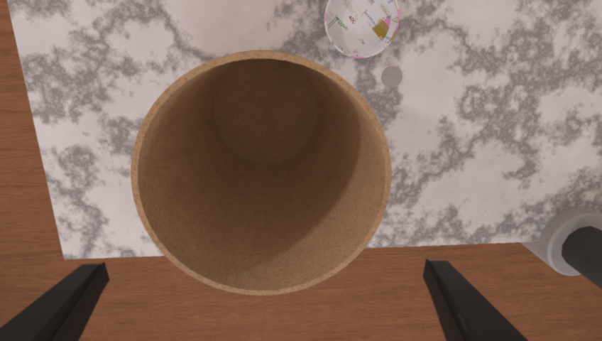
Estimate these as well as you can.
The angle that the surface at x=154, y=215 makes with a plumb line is 0°.
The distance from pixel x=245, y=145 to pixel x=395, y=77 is 179 mm.
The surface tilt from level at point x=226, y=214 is 88°.
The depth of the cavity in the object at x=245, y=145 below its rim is 221 mm.
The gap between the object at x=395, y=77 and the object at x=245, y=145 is 70 mm.
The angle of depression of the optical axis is 71°.
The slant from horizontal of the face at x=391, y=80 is 0°.
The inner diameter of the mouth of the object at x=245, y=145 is 133 mm.
